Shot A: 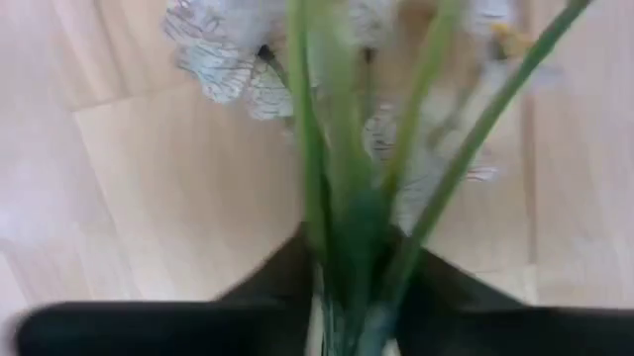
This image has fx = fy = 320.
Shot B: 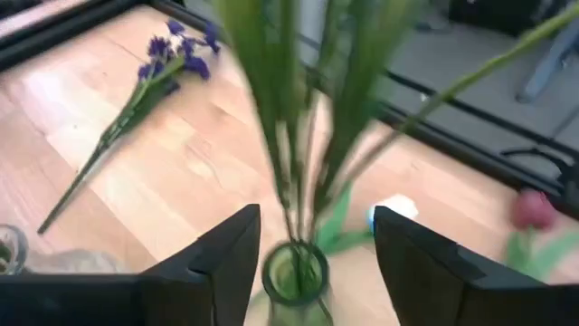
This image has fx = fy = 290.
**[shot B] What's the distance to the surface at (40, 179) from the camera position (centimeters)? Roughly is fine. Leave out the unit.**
36

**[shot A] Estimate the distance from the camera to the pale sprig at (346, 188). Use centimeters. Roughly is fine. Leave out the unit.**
9

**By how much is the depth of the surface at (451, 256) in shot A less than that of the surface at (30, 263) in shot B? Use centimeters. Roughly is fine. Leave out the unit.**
20

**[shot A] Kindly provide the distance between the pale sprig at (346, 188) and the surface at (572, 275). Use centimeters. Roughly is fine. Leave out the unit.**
7

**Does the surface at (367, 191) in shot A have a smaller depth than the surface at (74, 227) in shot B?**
yes

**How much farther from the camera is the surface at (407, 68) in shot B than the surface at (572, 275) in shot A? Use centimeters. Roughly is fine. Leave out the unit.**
160

